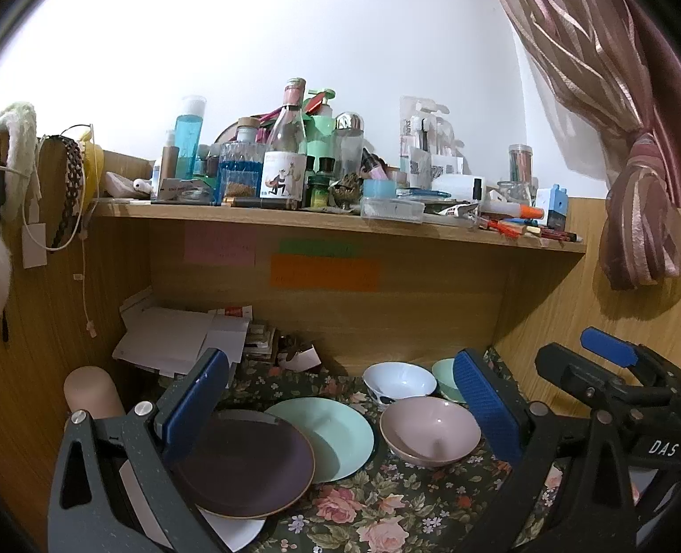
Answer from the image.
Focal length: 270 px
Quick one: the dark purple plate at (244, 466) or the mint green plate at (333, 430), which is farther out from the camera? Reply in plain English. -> Depth comparison of the mint green plate at (333, 430) and the dark purple plate at (244, 466): the farther is the mint green plate.
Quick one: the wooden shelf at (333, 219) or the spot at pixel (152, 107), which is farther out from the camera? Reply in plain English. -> Depth comparison of the spot at pixel (152, 107) and the wooden shelf at (333, 219): the farther is the spot at pixel (152, 107).
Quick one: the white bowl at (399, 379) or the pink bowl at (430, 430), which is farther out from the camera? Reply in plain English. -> Depth comparison of the pink bowl at (430, 430) and the white bowl at (399, 379): the farther is the white bowl.
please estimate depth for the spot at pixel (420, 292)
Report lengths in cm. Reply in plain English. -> The estimated depth of the spot at pixel (420, 292) from the camera is 53.3 cm.
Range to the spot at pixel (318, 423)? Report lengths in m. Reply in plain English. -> The camera sees the spot at pixel (318, 423) at a depth of 0.405 m.
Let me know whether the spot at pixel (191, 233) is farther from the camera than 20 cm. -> Yes
